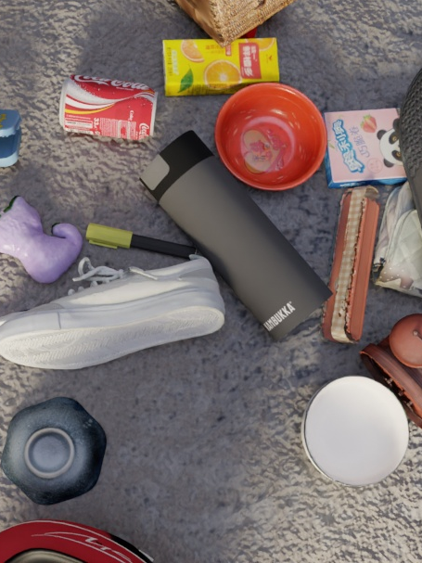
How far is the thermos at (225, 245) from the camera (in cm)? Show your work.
Edges: (164, 148), (307, 320)
Actual size across the line of sight ≈ 24.7 cm
Apparent size = √((307 - 164)² + (320 - 148)²) = 224 px
Focal length ≈ 850 px
Distance from the camera = focal length · actual size / apparent size = 850 · 24.7 / 224 = 93.7 cm
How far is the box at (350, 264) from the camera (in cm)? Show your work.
Edges: (363, 186), (339, 342)
Actual size across the line of sight ≈ 18.1 cm
Apparent size = √((363 - 339)² + (342 - 186)²) = 158 px
Distance from the camera = focal length · actual size / apparent size = 850 · 18.1 / 158 = 97.4 cm
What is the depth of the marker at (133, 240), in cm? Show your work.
Edges: (86, 231), (195, 253)
Actual size across the line of sight ≈ 12.5 cm
Apparent size = √((195 - 86)² + (253 - 231)²) = 111 px
Distance from the camera = focal length · actual size / apparent size = 850 · 12.5 / 111 = 95.7 cm
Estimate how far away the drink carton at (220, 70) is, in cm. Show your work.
Edges: (163, 67), (278, 62)
Actual size across the line of sight ≈ 13.6 cm
Apparent size = √((278 - 163)² + (67 - 62)²) = 115 px
Distance from the camera = focal length · actual size / apparent size = 850 · 13.6 / 115 = 100.5 cm
